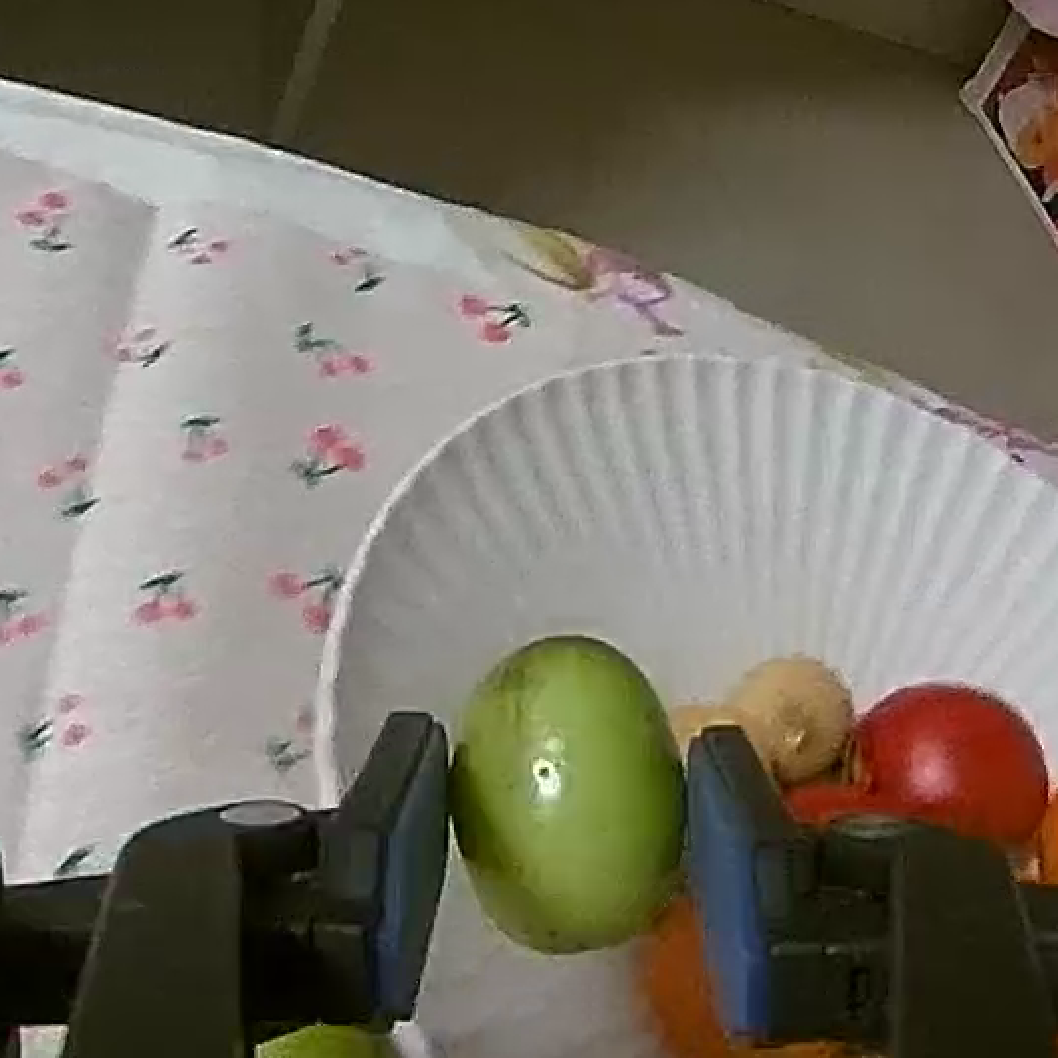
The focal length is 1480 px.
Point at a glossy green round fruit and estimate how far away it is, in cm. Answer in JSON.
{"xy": [569, 781], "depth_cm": 15.0}
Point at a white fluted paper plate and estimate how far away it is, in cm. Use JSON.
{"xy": [712, 514], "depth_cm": 30.0}
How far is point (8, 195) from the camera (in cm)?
31.8
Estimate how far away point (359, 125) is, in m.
0.990
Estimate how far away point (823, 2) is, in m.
1.379
